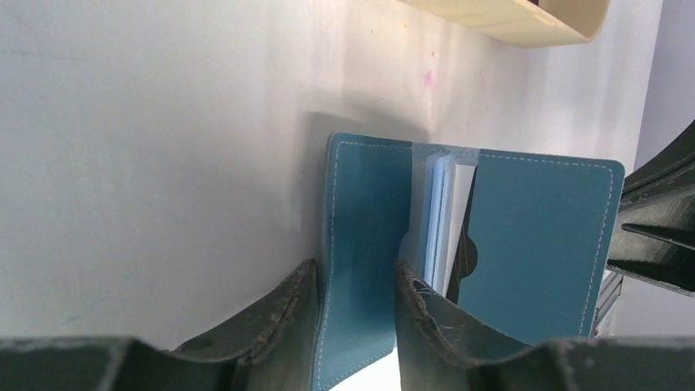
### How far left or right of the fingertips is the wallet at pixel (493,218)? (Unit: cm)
5.8 right

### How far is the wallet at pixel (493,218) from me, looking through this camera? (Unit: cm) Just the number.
16.1

